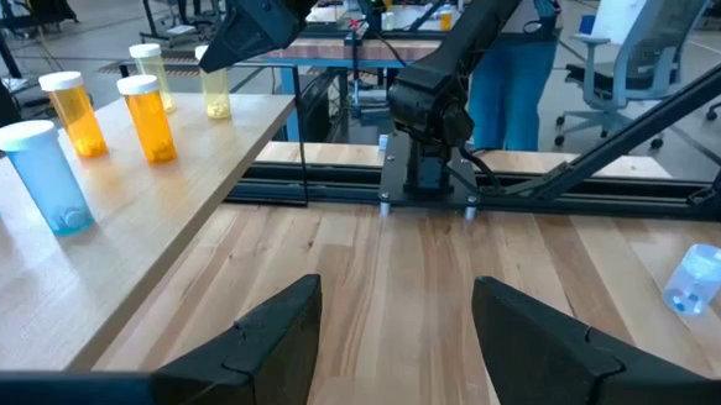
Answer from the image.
Operator: To approach the yellow medicine bottle at (139, 87) from its side facing away from the gripper, should you come in from the left or right, in the camera's view?
Robot: left
Operator: Swinging the camera left or right: which one points it more at the white cap at (67, 79)?
Robot: left
